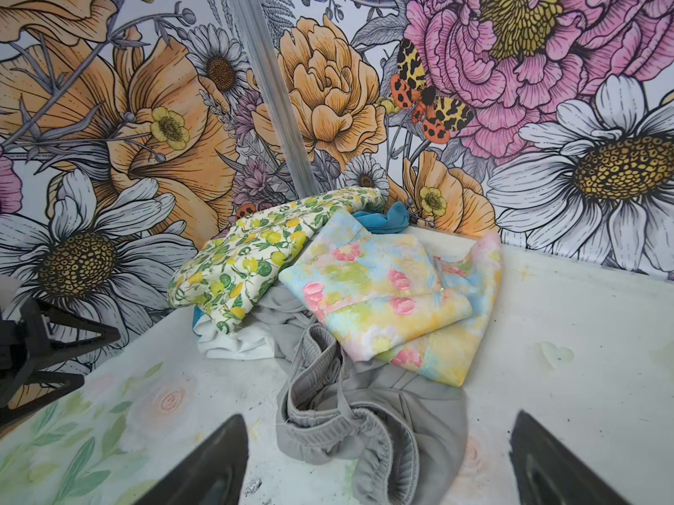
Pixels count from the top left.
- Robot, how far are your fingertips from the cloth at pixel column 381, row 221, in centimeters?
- 40.0 centimeters.
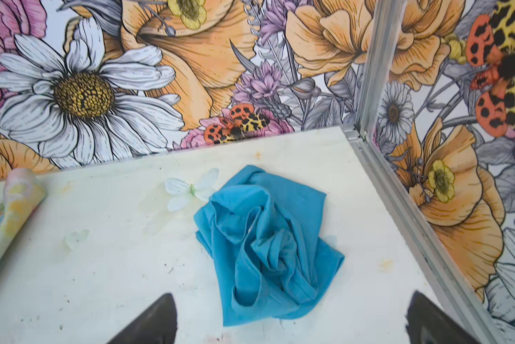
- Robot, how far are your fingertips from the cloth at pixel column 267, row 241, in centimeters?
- 17.8 centimeters.
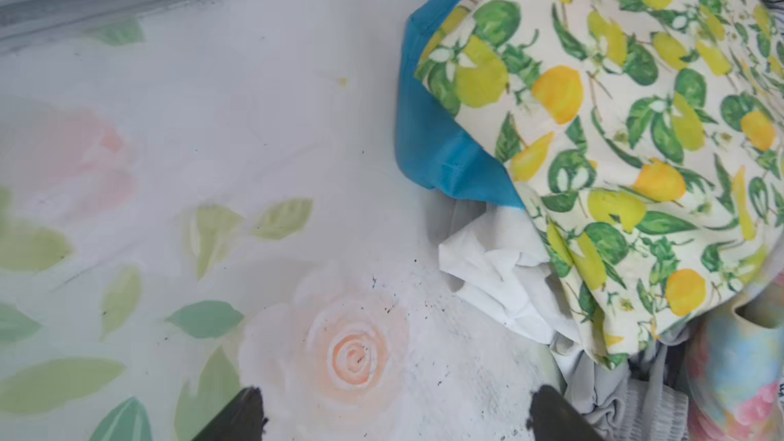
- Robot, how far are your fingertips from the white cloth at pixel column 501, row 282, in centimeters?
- 11.6 centimeters.
